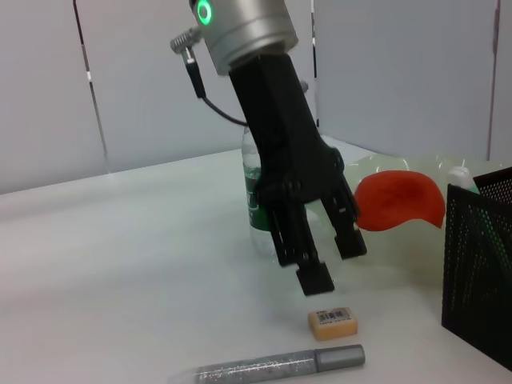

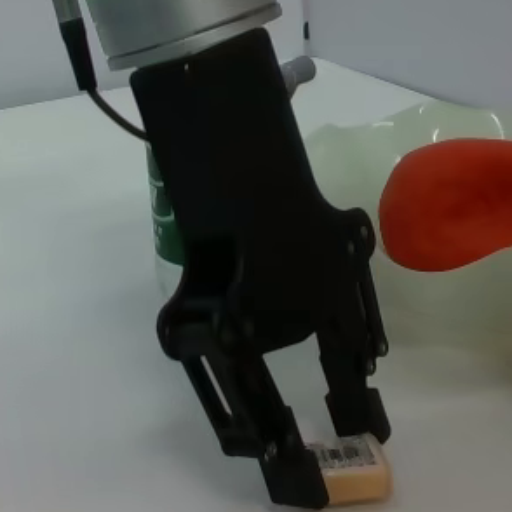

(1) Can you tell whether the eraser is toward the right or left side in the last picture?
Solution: right
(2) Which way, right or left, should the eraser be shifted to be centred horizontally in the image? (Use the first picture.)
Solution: left
